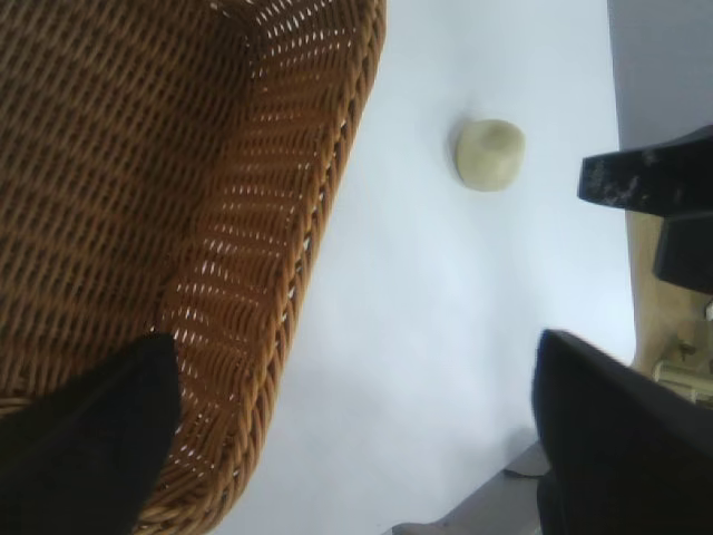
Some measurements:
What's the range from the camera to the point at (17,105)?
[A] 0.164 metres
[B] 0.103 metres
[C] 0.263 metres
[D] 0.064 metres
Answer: C
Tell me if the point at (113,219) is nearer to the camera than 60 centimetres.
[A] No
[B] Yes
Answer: B
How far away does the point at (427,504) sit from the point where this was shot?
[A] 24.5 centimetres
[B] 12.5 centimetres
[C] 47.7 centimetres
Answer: C
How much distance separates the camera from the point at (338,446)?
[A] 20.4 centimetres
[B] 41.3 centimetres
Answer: B
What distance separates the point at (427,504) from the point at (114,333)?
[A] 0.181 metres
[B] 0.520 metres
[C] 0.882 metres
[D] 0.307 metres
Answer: D
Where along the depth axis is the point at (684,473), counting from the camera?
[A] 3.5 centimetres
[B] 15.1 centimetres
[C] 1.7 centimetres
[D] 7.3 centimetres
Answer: D
